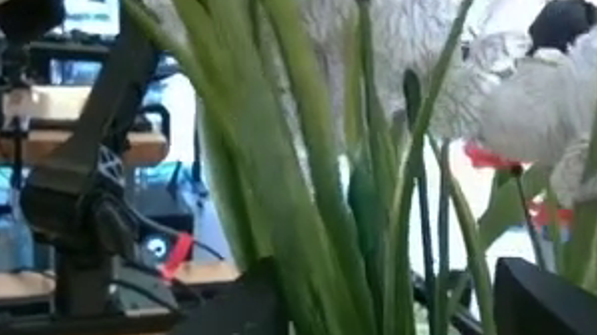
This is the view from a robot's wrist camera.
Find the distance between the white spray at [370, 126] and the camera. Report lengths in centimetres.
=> approximately 10.6 cm
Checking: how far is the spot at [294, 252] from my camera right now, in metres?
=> approximately 0.104 m
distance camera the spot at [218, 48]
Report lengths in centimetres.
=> approximately 10.1 cm
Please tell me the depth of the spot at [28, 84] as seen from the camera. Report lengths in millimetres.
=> approximately 1883 mm
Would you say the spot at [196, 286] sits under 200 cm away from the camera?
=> yes
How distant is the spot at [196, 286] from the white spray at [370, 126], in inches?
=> approximately 25.0 in
